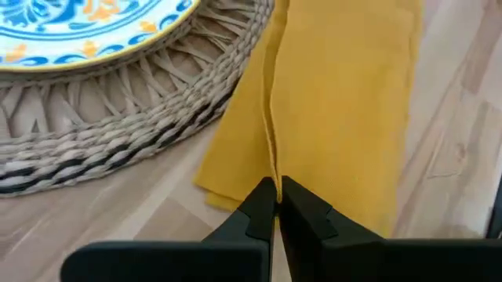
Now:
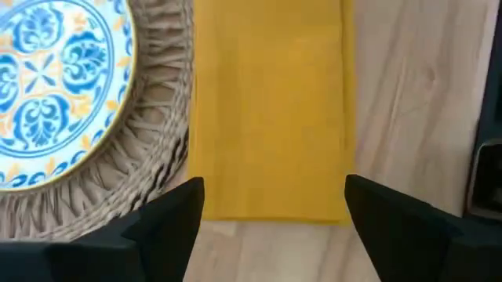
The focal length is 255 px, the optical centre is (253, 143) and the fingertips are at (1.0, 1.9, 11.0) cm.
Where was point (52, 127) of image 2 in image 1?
[44, 12]
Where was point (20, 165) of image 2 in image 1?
out of view
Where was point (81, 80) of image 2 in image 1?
out of view
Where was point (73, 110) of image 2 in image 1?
[88, 8]
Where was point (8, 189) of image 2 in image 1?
out of view
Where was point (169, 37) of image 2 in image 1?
[236, 2]
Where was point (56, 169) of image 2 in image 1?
[24, 60]
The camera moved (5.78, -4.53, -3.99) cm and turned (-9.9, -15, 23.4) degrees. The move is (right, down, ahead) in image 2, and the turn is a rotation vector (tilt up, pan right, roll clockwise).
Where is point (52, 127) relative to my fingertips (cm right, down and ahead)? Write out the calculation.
Same point in image 1: (44, 12)
Lens distortion: small
Without the rotation = (44, 12) rotated by (9.9, 15, -23.4) degrees = (90, 57)
Shift in y = 57 - 127 = -70 px
Pixels from centre = 57 - 143 = -86 px
Depth = (focal length * move down - pixels from centre * move ahead) / shift = (255 * (-4.53) - (-86) * (-3.99)) / (-70) = (-1155.15 - 343.14) / (-70) = -1498.29 / (-70) = 21.4 cm
Right of the camera: about -17.1 cm
Down from the camera: about -1.4 cm
Offset = (right, down, depth) - fingertips = (-17.1, -1.4, 21.4) - (1.0, 1.9, 11.0) = (-18.1, -3.3, 10.4) cm
Between the fingers? no
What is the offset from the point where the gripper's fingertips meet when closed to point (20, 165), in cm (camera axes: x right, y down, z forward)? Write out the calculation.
Same point in image 1: out of view, so can't triangulate
Depth by eye: about 20.8 cm
Right of the camera: about -19.3 cm
Down from the camera: about 1.9 cm
Offset = (right, down, depth) - fingertips = (-19.3, 1.9, 20.8) - (1.0, 1.9, 11.0) = (-20.3, 0.0, 9.8) cm
Between the fingers? no
